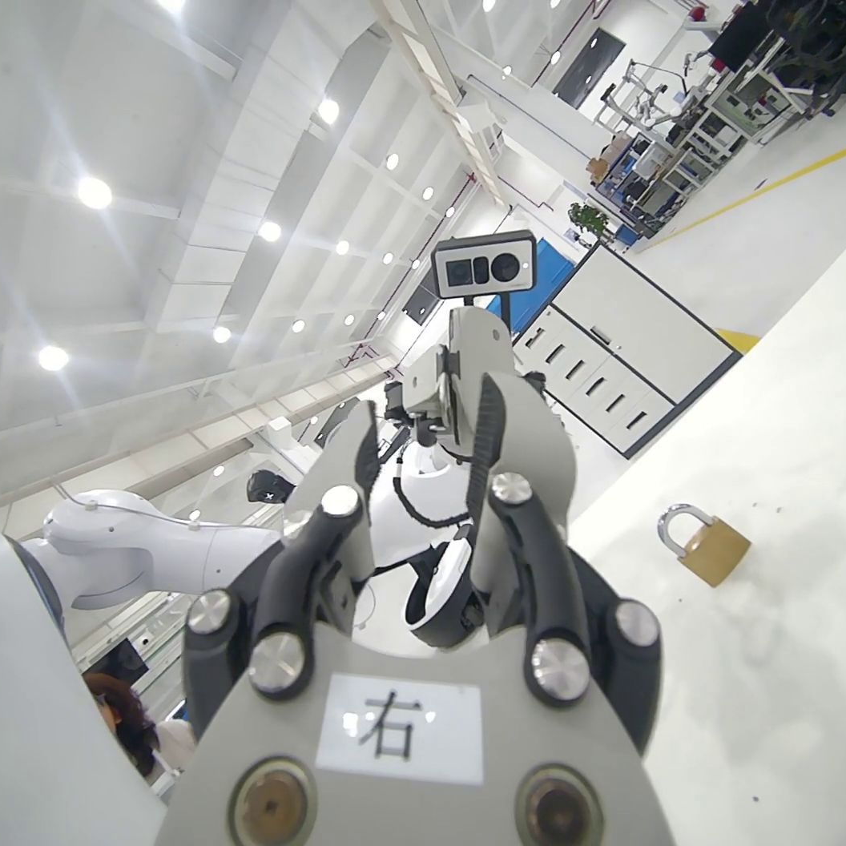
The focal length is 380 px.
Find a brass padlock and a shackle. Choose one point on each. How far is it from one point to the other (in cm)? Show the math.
Brass padlock: pixel (711, 551), depth ≈ 27.2 cm
Shackle: pixel (662, 527), depth ≈ 28.7 cm
Gap across the image ≈ 3.2 cm
Depth gap = 28.7 − 27.2 = 1.5 cm
Straight-line distance = √(gap across the image² + depth gap²) = √(3.2² + 1.5²) = 3.5 cm
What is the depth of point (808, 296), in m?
0.386
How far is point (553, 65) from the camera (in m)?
5.205
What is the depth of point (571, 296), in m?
1.698
